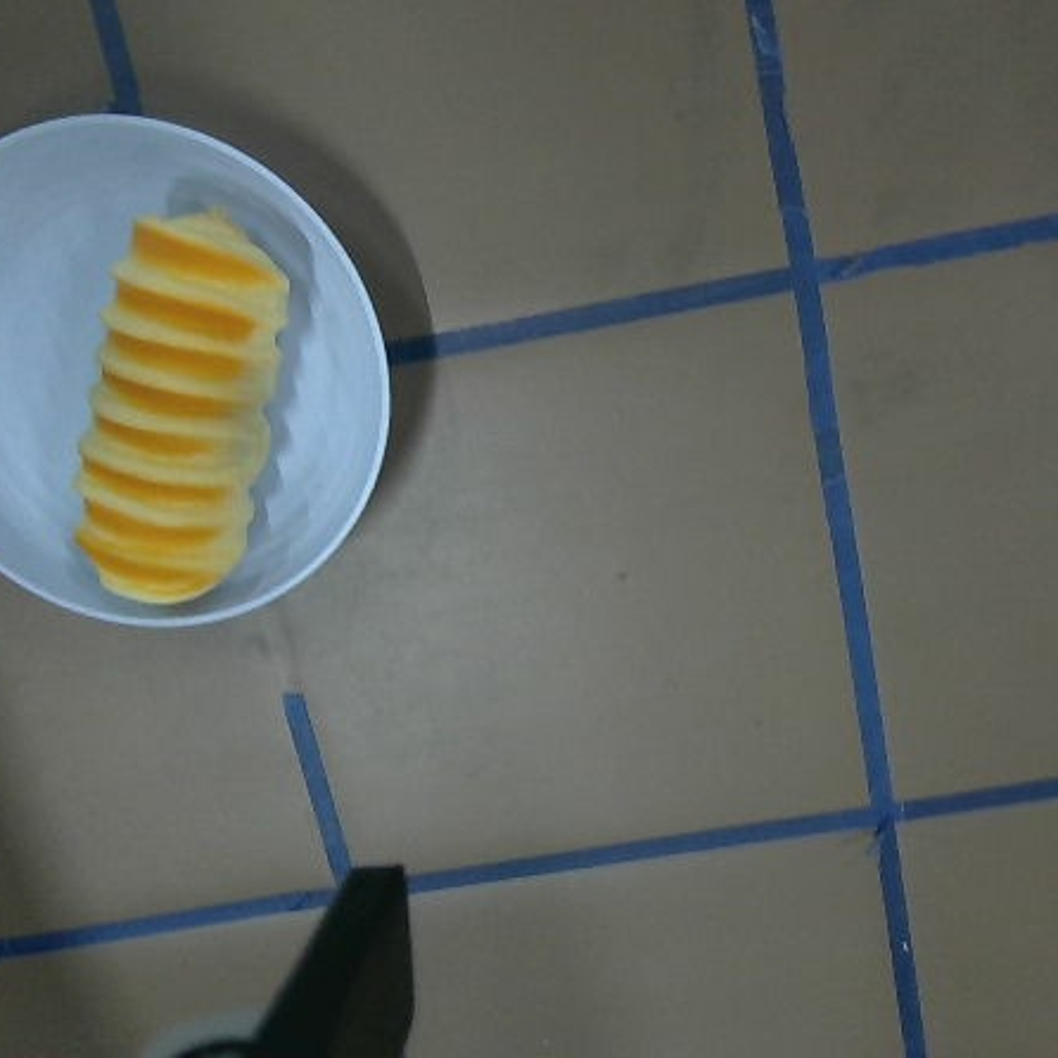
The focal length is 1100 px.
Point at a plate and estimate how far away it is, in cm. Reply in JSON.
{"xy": [10, 252], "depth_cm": 43.6}
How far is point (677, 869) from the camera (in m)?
0.50
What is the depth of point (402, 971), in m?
0.14
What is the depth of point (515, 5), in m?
0.41
